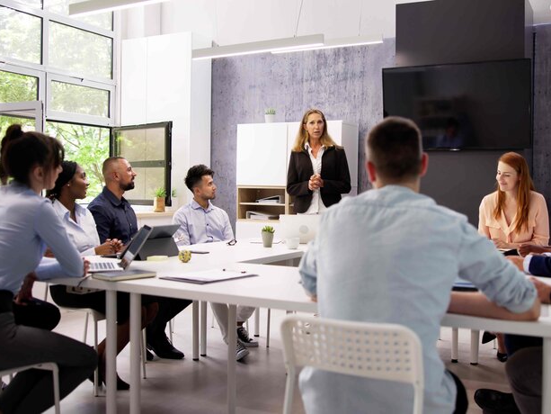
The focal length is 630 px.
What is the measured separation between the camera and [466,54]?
19.8 feet

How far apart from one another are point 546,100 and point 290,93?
2910mm

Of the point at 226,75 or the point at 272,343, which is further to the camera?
the point at 226,75

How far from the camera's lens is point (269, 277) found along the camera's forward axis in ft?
8.86

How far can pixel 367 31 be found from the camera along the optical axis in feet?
23.8

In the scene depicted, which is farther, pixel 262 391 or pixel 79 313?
pixel 79 313

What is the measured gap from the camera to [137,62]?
8.17 metres

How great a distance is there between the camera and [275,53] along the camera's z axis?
7.76 meters

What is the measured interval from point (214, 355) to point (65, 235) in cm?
207

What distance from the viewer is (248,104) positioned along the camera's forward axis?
7970mm

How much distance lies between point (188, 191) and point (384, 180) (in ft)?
20.8

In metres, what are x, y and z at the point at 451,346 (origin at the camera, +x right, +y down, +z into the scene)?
(1.27, 1.00, 4.50)

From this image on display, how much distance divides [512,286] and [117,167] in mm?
3090

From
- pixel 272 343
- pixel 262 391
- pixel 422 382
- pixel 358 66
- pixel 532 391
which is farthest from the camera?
pixel 358 66

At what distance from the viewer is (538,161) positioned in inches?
247

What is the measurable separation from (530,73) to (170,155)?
13.7ft

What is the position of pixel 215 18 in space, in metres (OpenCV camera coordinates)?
(-0.78, -2.43, 8.15)

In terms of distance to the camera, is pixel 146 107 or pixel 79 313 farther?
pixel 146 107

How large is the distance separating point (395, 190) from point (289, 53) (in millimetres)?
6273

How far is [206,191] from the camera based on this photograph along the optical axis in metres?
4.64

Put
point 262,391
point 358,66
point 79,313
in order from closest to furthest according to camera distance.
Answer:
point 262,391 < point 79,313 < point 358,66

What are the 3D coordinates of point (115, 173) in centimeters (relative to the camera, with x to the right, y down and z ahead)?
(-107, -23, 425)

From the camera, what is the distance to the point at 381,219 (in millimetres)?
1692
